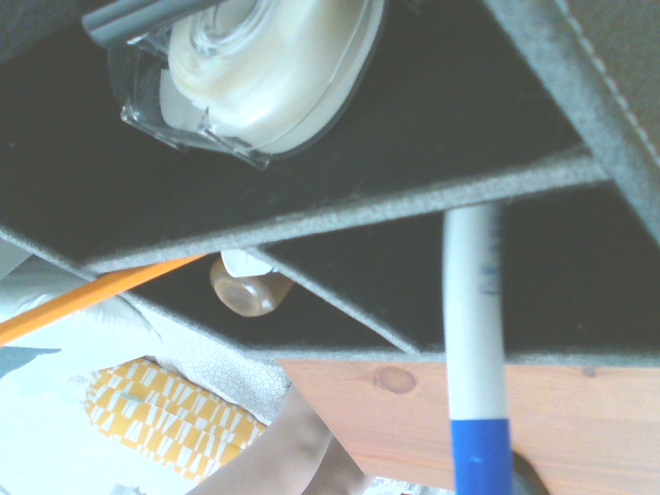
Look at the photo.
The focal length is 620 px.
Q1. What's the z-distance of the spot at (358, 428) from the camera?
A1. 41 centimeters

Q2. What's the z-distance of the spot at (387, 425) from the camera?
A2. 39 centimeters

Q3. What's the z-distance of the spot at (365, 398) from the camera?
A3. 38 centimeters

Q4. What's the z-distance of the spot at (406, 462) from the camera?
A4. 41 centimeters

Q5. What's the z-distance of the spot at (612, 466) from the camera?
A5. 30 centimeters

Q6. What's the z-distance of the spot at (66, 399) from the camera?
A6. 156 centimeters

